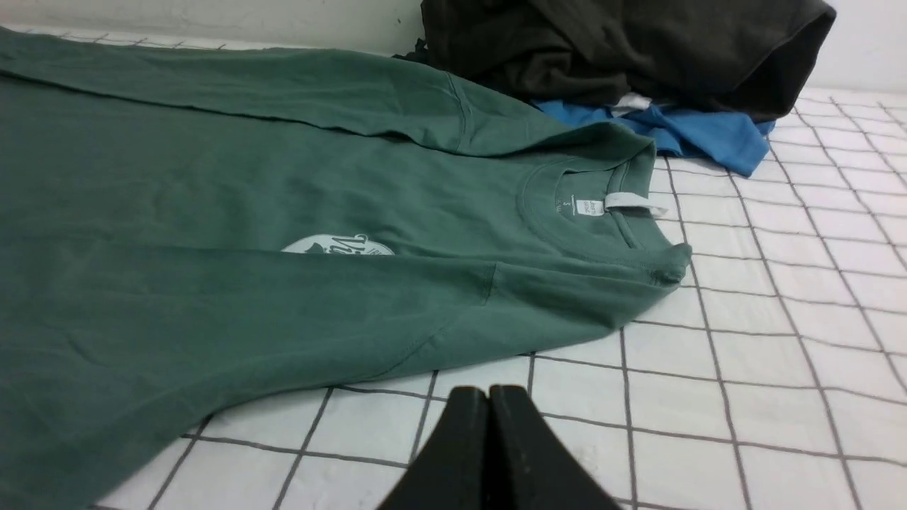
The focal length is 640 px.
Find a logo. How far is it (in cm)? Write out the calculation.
Position in the image: (344, 245)
Endpoints: (291, 244), (381, 244)
Size in the image = 381 − 291 = 90 px
True size ≈ 5.8 cm
Depth = focal length × true size / size in the image = 640 × 5.8 / 90 = 41.2 cm
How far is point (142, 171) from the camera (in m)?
0.493
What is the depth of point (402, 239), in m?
0.427
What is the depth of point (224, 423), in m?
0.299
